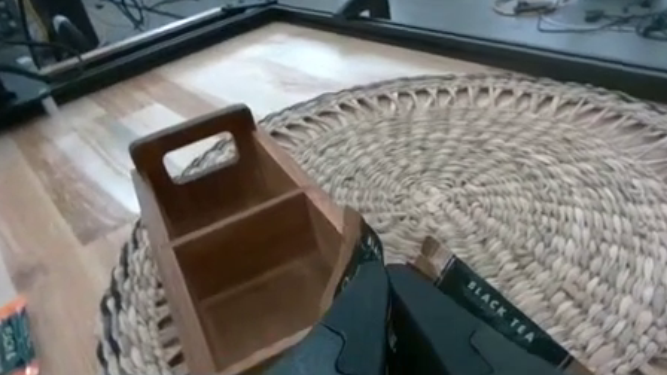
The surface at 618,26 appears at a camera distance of 102.3 inches.
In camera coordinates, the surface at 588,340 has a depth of 7.6 inches.
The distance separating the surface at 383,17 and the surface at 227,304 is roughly 18.4 inches.
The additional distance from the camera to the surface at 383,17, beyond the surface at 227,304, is 14.5 inches.
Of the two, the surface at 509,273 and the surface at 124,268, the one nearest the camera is the surface at 509,273.
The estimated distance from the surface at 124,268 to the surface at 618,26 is 118.2 inches.
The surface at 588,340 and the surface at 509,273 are 1.8 inches apart.
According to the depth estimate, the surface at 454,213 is 10.6 inches from the camera.
